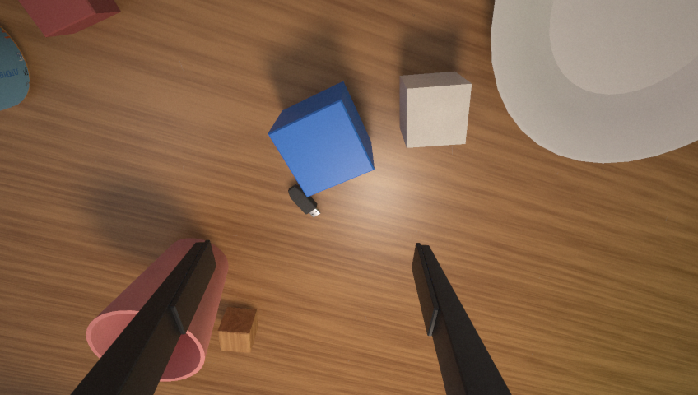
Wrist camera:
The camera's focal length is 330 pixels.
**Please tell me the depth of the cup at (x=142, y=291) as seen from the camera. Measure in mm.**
231 mm.

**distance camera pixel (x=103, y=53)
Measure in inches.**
8.6 in.

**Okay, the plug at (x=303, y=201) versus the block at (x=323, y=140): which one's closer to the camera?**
The block.

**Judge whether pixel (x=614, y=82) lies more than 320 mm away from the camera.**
No.

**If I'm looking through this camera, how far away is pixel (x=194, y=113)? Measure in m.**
0.239 m.

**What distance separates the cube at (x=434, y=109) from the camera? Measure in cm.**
19.9 cm.

